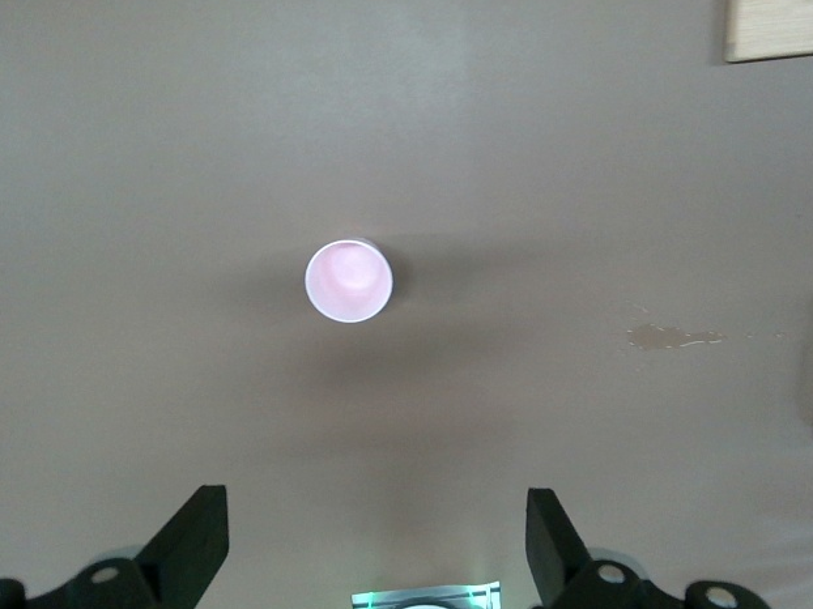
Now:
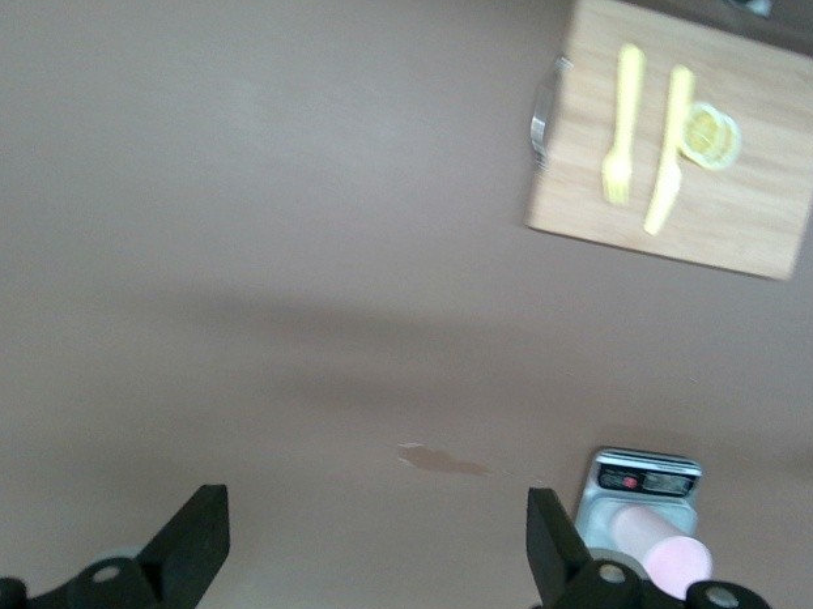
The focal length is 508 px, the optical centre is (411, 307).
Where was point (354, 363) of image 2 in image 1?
[566, 259]
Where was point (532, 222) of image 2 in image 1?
[734, 55]
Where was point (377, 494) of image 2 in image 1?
[610, 383]
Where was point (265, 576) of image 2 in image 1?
[518, 479]
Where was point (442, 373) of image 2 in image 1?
[657, 247]
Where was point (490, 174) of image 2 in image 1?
[676, 13]
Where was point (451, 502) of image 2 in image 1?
[687, 376]
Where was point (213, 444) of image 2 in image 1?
[447, 368]
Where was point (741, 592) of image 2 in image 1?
on the gripper
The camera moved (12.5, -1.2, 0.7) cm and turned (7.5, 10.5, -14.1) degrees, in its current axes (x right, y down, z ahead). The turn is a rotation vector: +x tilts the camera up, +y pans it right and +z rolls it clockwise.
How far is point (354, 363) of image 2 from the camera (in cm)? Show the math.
In image 1: (566, 259)
Lens distortion: small
Corrected for the turn = (566, 259) rotated by (-7.5, -10.5, 14.1) degrees = (468, 352)
Disparity in x = 468 - 354 = 114 px
Pixels from centre = 468 - 411 = 57 px
Depth = (focal length * move right - pixels from centre * move ahead) / disparity = (508 * 12.5 - 57 * 0.7) / 114 = (6350 - 39.9) / 114 = 6310.1 / 114 = 55.4 cm
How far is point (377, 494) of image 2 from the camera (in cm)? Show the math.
In image 1: (610, 383)
Lens distortion: small
Corrected for the turn = (610, 383) rotated by (-7.5, -10.5, 14.1) degrees = (483, 482)
Disparity in x = 483 - 377 = 106 px
Pixels from centre = 483 - 411 = 72 px
Depth = (focal length * move right - pixels from centre * move ahead) / disparity = (508 * 12.5 - 72 * 0.7) / 106 = (6350 - 50.4) / 106 = 6299.6 / 106 = 59.4 cm
